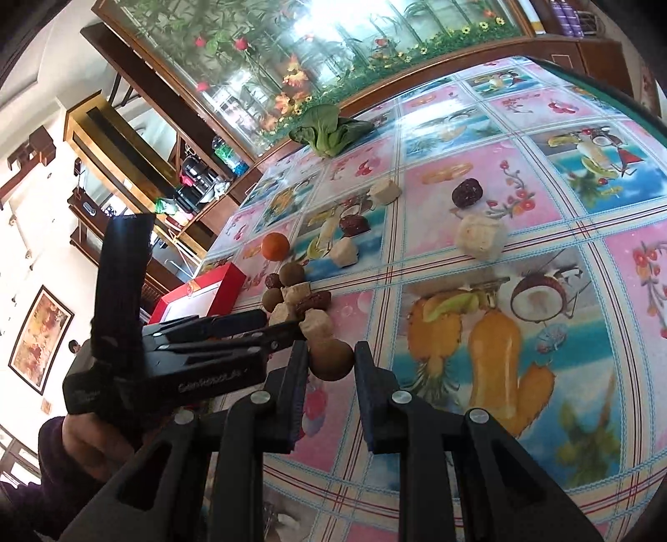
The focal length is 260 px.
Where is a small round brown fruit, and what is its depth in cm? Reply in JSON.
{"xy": [332, 356], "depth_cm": 10.8}
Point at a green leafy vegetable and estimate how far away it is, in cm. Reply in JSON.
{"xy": [327, 132], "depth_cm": 40.4}
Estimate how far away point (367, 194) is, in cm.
26.8
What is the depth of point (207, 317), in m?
0.20
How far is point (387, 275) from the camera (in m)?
0.18
